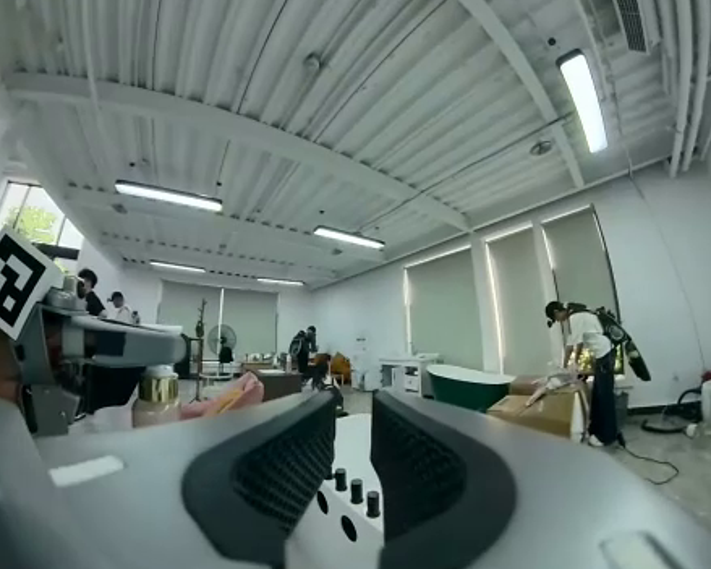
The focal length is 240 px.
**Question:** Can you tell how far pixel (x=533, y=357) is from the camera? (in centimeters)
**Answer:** 285.5 centimeters

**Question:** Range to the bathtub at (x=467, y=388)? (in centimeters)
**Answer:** 283.8 centimeters

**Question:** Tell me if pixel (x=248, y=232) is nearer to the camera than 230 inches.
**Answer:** yes

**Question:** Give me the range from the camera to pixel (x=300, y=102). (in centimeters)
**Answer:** 159.6 centimeters

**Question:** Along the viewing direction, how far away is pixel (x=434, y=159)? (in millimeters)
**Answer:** 2314 millimeters

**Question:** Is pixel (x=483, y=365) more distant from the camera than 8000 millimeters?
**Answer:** no

